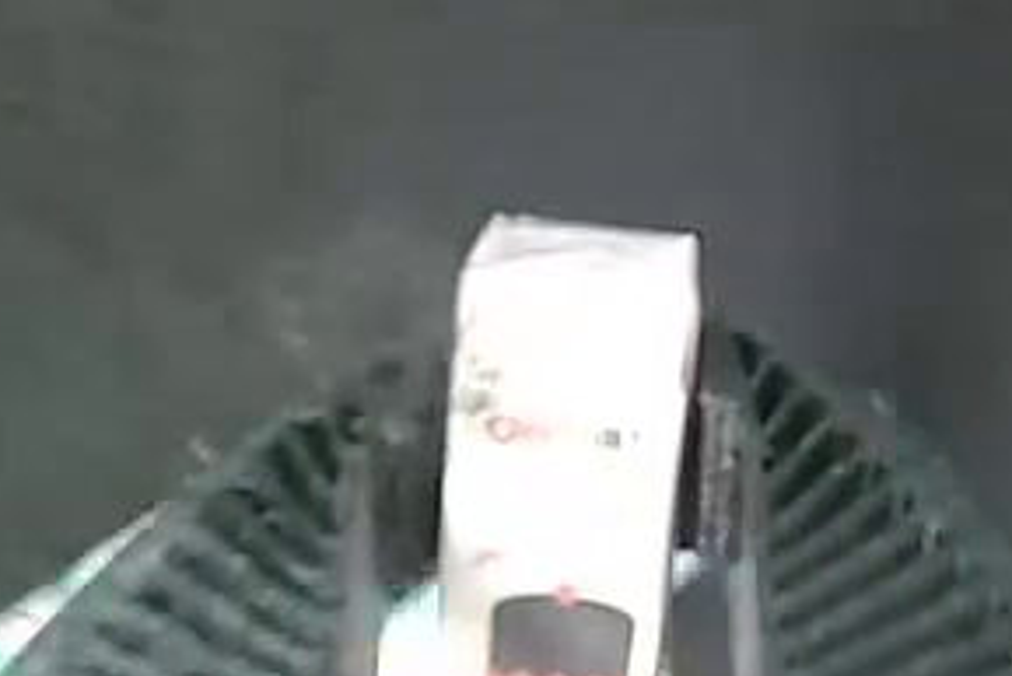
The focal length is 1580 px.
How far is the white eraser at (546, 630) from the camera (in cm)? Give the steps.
Actual span ≈ 1.6 cm
Opposite edges: (437, 620), (661, 641)
Span in pixels = √((661 − 437)² + (641 − 620)²) = 225 px
Depth = focal length × actual span ÷ span in pixels = 1580 × 1.6 ÷ 225 = 11.2 cm
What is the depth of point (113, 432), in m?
0.18
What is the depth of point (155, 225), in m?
0.18
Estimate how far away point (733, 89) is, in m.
0.18
